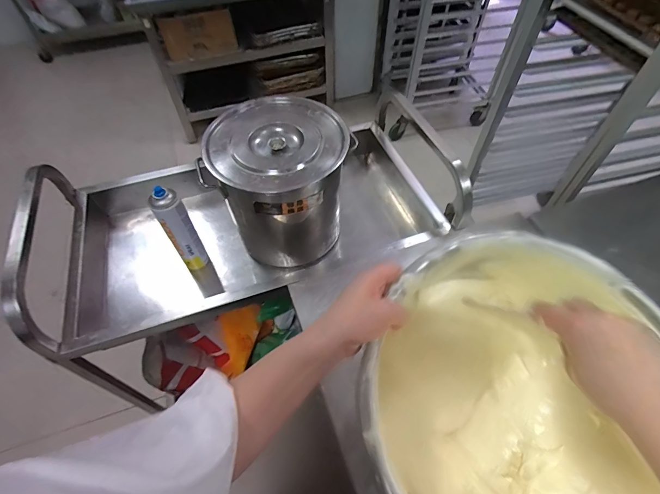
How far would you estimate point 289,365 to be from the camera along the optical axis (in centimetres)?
34.4

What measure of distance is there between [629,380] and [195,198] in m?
1.104

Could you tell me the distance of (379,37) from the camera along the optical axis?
98.25 inches

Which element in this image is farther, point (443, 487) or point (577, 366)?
point (443, 487)

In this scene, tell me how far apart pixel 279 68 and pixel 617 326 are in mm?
2286

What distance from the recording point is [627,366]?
0.275 metres

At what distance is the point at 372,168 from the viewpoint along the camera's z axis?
1.182 meters

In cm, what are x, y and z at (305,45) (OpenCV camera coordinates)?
(-14.9, -124.0, 220.8)

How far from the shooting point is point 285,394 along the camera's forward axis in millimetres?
351

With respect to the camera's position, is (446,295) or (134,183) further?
(134,183)

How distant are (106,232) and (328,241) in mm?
630

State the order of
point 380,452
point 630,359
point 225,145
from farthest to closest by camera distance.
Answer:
point 225,145 → point 380,452 → point 630,359

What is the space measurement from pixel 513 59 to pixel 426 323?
3.527 ft

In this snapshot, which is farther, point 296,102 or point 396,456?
point 296,102

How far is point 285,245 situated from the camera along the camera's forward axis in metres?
0.923

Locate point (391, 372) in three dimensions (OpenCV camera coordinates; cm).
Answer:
(7.8, 16.0, 45.6)

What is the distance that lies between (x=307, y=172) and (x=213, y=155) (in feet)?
0.723

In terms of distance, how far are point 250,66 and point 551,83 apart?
1.560 metres

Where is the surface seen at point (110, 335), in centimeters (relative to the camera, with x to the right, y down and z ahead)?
(-44.4, 18.0, 72.5)

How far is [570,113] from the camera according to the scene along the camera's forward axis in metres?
1.474

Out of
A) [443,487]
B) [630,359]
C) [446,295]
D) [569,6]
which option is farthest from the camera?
[569,6]

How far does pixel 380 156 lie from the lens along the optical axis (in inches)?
46.81

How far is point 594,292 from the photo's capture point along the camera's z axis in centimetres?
42.7
